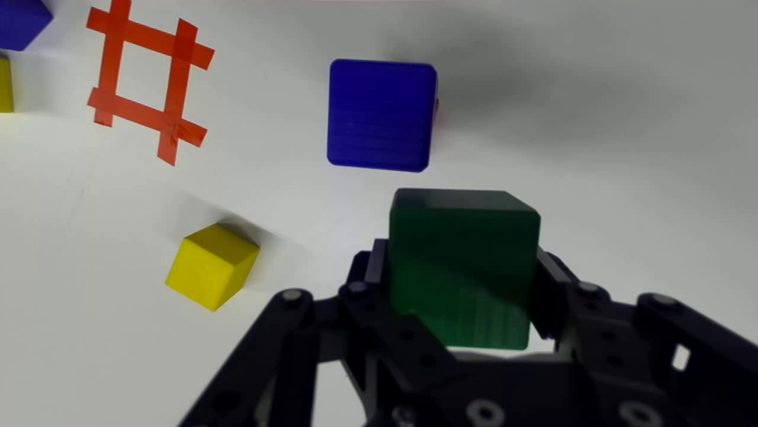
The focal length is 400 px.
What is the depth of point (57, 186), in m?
0.400
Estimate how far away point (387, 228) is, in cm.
35.7
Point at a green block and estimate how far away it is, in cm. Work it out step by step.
Position in the image: (456, 248)
Edge pixels: (390, 263), (534, 272)
Size in the image = sqrt((534 - 390)^2 + (272 - 263)^2) = 144 px
Actual size ≈ 5.0 cm
Distance from the camera = focal length * actual size / size in the image = 400 * 5.0 / 144 = 13.9 cm
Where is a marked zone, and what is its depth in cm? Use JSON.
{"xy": [143, 113], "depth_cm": 36.9}
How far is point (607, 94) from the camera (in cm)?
30.7
